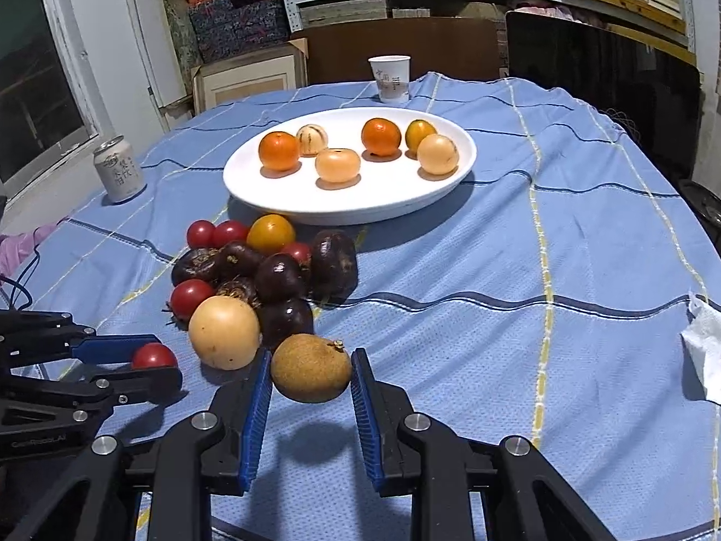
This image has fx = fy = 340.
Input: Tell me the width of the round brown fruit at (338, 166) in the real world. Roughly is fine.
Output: 0.04 m
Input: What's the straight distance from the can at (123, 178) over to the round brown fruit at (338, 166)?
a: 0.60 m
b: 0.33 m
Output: b
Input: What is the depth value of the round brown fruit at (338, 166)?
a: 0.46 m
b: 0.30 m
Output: b
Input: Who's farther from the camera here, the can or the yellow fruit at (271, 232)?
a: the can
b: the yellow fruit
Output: a
